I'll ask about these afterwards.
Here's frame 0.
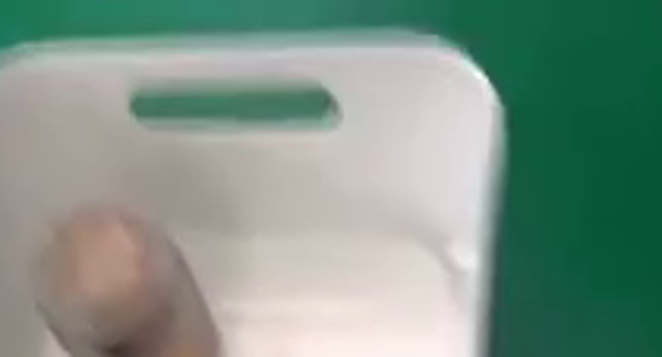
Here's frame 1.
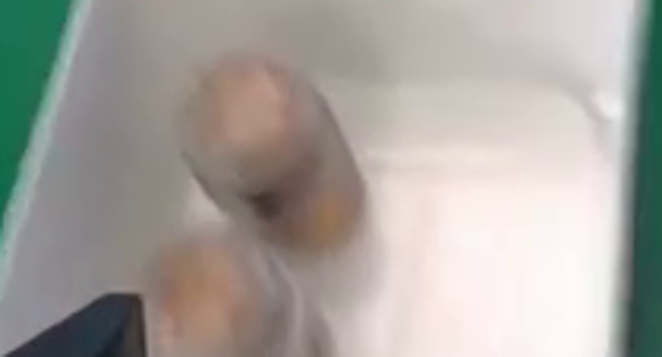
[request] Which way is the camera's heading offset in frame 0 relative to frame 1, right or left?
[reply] right
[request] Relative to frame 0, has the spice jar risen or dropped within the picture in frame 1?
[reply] risen
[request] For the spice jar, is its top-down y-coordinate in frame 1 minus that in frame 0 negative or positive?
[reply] negative
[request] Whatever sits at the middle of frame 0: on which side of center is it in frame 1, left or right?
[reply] right
